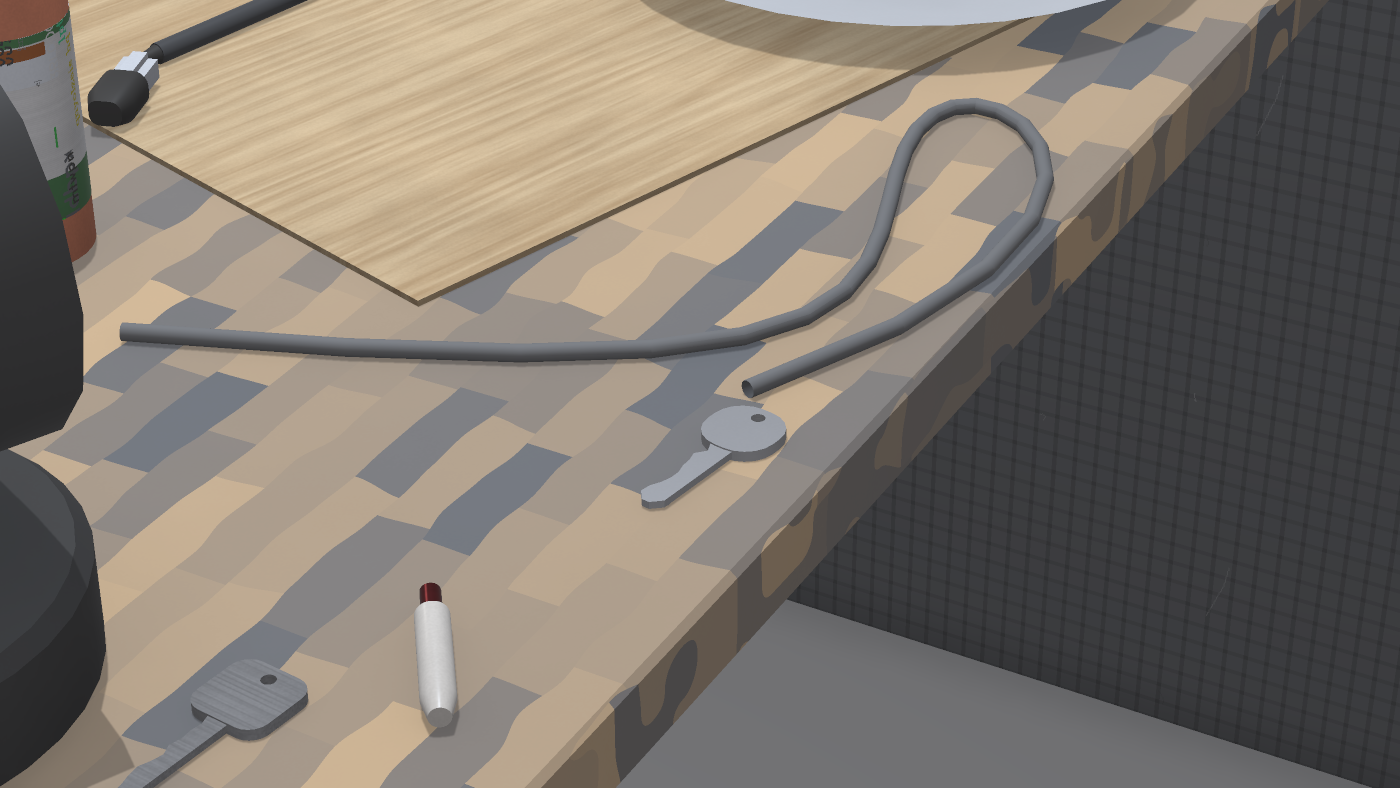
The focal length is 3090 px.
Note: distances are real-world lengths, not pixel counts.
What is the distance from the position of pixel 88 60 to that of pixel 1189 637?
0.886m

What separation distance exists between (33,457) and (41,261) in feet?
0.550

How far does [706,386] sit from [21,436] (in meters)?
0.220

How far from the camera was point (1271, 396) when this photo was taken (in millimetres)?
1630

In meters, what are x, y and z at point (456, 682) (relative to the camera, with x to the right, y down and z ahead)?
(-0.059, 0.070, 0.745)

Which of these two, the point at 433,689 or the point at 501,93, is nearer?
the point at 433,689

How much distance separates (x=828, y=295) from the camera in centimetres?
89.1

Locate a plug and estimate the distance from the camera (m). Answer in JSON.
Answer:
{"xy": [435, 657], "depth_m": 0.738}

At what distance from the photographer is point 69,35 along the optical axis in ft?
2.926

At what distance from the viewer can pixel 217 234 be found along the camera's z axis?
0.933 meters

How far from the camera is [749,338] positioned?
34.43 inches

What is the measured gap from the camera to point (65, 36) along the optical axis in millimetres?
888

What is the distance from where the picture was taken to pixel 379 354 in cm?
86.9

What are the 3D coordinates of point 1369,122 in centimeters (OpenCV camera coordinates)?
(33.1, -13.4, 152.6)

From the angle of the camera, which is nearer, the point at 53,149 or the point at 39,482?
the point at 39,482

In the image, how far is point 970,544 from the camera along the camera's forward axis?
5.839 feet

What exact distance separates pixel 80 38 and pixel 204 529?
30.0cm

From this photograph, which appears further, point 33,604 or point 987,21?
point 987,21
